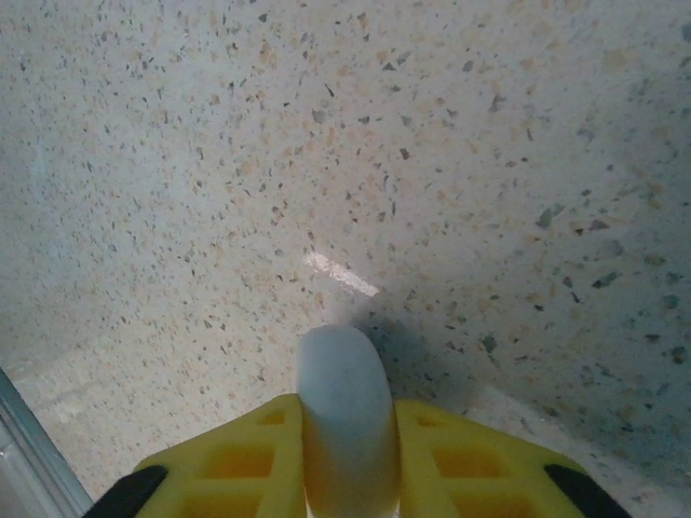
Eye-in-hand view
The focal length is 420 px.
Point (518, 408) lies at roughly 98 mm from the camera.
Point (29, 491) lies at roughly 424 mm from the camera.
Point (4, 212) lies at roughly 277 mm from the camera.
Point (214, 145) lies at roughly 139 mm from the camera.
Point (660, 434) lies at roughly 82 mm from the camera.
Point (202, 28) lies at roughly 130 mm from the camera.
